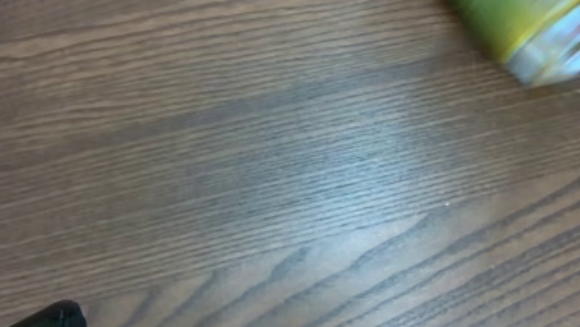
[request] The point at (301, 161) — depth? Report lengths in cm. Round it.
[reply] 28 centimetres
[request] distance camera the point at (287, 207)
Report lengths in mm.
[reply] 273 millimetres
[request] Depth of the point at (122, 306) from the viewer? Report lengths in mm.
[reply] 264 millimetres
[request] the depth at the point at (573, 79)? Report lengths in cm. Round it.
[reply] 28 centimetres
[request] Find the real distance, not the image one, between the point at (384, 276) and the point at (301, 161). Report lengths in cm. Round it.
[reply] 8 centimetres
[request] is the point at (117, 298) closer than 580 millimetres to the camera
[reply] yes
